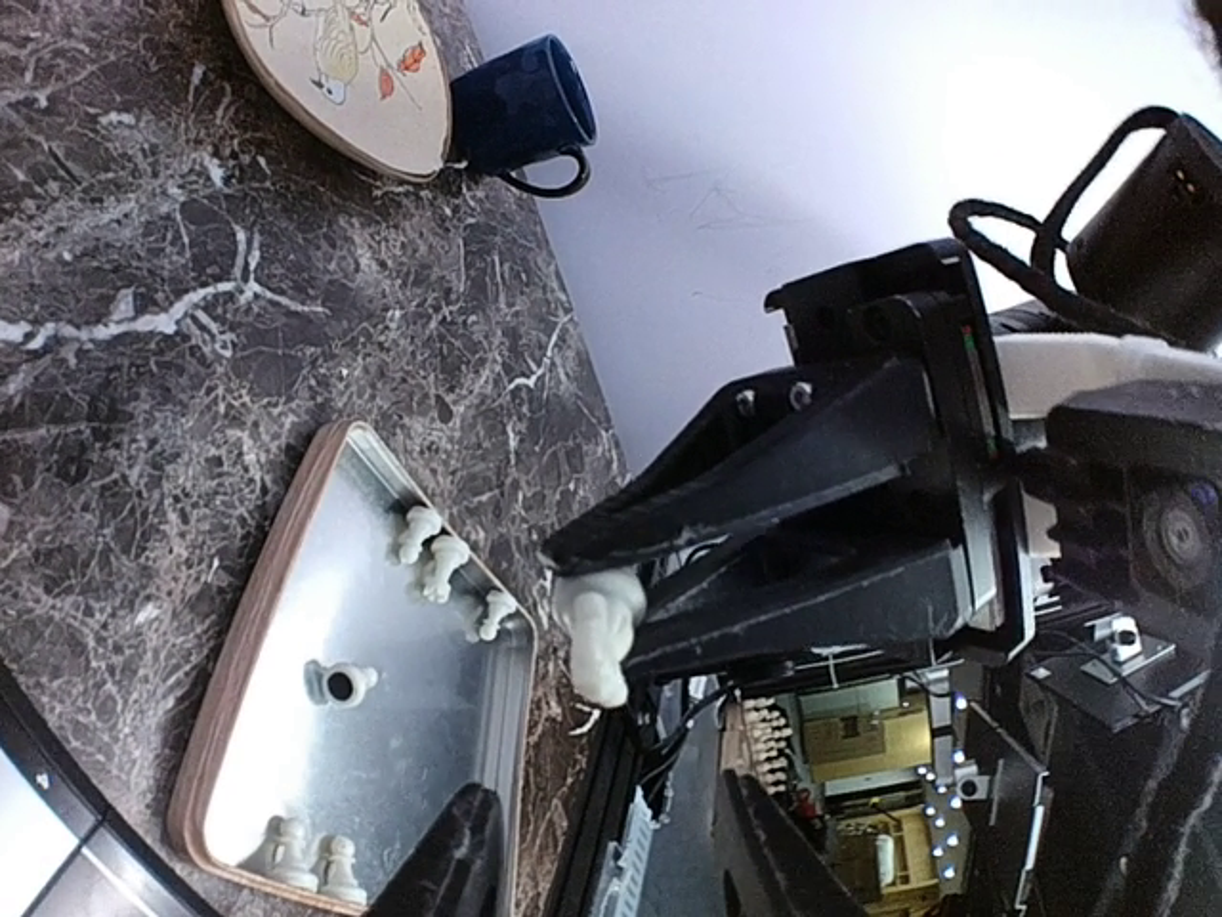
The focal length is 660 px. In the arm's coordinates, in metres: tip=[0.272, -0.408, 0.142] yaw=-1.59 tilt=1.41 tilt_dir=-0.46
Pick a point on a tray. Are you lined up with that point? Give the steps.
Tray: pixel (367, 772)
Going straight down, the gripper lands at: (147, 785)
Error right in the image ~ 0.087 m
Error up in the image ~ 0.030 m
Image right, in the arm's axes = (cos(yaw), sin(yaw)) = (cos(-1.59), sin(-1.59)) = (-0.019, -1.000)
Image up, in the arm's axes = (-sin(yaw), cos(yaw)) = (1.000, -0.019)
Move = error right * image right + error up * image up = 0.087 * (-0.019, -1.000) + 0.030 * (1.000, -0.019) = (0.028, -0.088) m
Target = tip + move = (0.272, -0.408) + (0.028, -0.088) = (0.300, -0.496) m
Length of the move = sqrt(0.028**2 + (-0.088)**2) = 0.092 m
Lined up (within 0.02 m)? 0.092 >= 0.02, so no
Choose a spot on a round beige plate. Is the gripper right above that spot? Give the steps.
Round beige plate: pixel (354, 71)
Going straight down, the gripper lands at: (147, 785)
Error right in the image ~ -0.060 m (as if seen from straight overhead; perspective puts the point's pixel right of the landing spot)
Error up in the image ~ 0.321 m
Image right, in the arm's axes = (cos(yaw), sin(yaw)) = (cos(-1.59), sin(-1.59)) = (-0.019, -1.000)
Image up, in the arm's axes = (-sin(yaw), cos(yaw)) = (1.000, -0.019)
Move = error right * image right + error up * image up = -0.060 * (-0.019, -1.000) + 0.321 * (1.000, -0.019) = (0.322, 0.054) m
Target = tip + move = (0.272, -0.408) + (0.322, 0.054) = (0.594, -0.354) m
Length of the move = sqrt(0.322**2 + 0.054**2) = 0.326 m
Lined up (within 0.02 m)? 0.326 >= 0.02, so no
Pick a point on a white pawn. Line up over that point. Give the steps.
White pawn: pixel (426, 524)
Going straight down, the gripper lands at: (147, 785)
Error right in the image ~ 0.085 m
Error up in the image ~ 0.136 m
Image right, in the arm's axes = (cos(yaw), sin(yaw)) = (cos(-1.59), sin(-1.59)) = (-0.019, -1.000)
Image up, in the arm's axes = (-sin(yaw), cos(yaw)) = (1.000, -0.019)
Move = error right * image right + error up * image up = 0.085 * (-0.019, -1.000) + 0.136 * (1.000, -0.019) = (0.134, -0.088) m
Target = tip + move = (0.272, -0.408) + (0.134, -0.088) = (0.406, -0.496) m
Length of the move = sqrt(0.134**2 + (-0.088)**2) = 0.160 m
Lined up already (within 0.02 m)? 0.160 >= 0.02, so no
